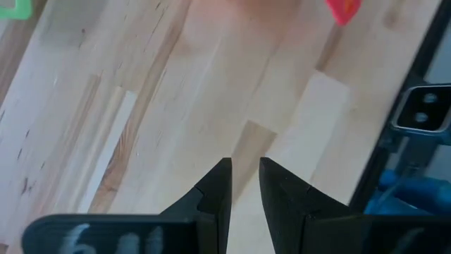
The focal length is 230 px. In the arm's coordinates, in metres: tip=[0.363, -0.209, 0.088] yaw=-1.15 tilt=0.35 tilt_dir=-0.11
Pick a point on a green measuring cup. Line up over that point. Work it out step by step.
Green measuring cup: pixel (19, 13)
Going straight down, the gripper lands at: (219, 145)
Gap right in the image ≈ -0.141 m
Gap up in the image ≈ 0.097 m
Image right, in the arm's axes = (cos(yaw), sin(yaw)) = (cos(-1.15), sin(-1.15)) = (0.408, -0.913)
Image up, in the arm's axes = (-sin(yaw), cos(yaw)) = (0.913, 0.408)
Move = gap right × image right + gap up × image up = -0.141 × (0.408, -0.913) + 0.097 × (0.913, 0.408) = (0.031, 0.168) m
New position = tip + move = (0.363, -0.209) + (0.031, 0.168) = (0.394, -0.041) m
Length of the move = √(0.031² + 0.168²) = 0.171 m
Lined up before moving (within 0.02 m)? 0.171 ≥ 0.02, so no
